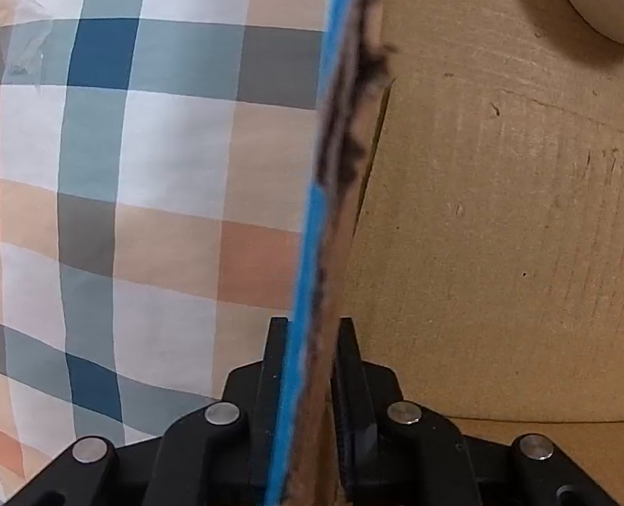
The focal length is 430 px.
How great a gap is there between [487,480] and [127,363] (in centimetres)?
15.8

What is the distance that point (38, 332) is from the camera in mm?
179

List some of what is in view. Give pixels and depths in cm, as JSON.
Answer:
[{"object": "cardboard box", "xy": [547, 230], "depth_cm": 14.2}]

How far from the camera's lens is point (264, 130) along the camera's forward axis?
5.99 inches

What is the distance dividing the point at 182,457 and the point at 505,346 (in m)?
0.128

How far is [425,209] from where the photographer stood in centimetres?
14.4

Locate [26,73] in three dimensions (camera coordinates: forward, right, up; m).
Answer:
(0.153, -0.131, 0.079)

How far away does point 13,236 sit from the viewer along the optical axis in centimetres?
17.0

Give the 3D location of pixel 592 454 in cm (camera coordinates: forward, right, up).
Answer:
(13.5, 11.4, -8.5)

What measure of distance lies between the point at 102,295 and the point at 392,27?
6.20 inches

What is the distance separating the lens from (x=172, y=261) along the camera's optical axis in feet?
0.538

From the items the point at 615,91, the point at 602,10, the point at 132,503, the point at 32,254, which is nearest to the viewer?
the point at 132,503

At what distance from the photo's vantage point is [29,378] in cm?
18.5

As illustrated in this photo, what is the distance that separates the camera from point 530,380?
0.152 meters

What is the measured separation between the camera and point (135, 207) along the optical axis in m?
0.161

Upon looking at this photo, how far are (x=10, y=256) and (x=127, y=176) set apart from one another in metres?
0.081

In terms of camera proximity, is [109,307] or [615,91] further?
[109,307]

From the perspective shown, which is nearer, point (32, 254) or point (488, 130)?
point (488, 130)
